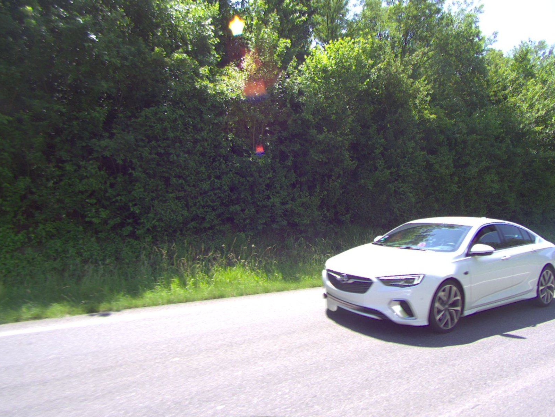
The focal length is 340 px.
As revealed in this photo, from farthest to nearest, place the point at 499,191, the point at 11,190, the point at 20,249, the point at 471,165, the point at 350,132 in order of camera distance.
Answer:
1. the point at 499,191
2. the point at 471,165
3. the point at 350,132
4. the point at 11,190
5. the point at 20,249

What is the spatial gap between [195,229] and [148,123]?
3.50 meters

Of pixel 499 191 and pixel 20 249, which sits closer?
pixel 20 249

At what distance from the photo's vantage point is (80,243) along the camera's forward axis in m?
8.44

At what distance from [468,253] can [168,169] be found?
25.6ft

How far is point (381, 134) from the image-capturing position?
48.3ft

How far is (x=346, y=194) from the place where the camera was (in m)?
14.2

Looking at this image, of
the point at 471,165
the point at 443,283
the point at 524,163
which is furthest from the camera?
the point at 524,163

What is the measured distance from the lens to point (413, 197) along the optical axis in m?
16.2

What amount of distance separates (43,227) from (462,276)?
9486 mm

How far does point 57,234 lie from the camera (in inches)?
341

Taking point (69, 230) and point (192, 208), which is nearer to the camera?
point (69, 230)

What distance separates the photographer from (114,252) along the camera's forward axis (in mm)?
8810

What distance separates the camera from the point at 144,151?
9231mm

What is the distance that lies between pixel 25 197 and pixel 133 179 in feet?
9.11

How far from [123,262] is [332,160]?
9313 mm

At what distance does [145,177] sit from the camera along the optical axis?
9559 millimetres

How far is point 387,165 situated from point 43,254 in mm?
12794

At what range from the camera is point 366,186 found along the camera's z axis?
14547 millimetres

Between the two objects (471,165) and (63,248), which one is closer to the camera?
(63,248)

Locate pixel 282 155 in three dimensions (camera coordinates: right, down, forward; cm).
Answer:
(19, -205, 1389)

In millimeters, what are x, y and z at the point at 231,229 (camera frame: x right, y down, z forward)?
(-1579, 704, 11692)

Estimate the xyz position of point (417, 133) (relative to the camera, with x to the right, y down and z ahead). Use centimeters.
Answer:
(630, -324, 1563)
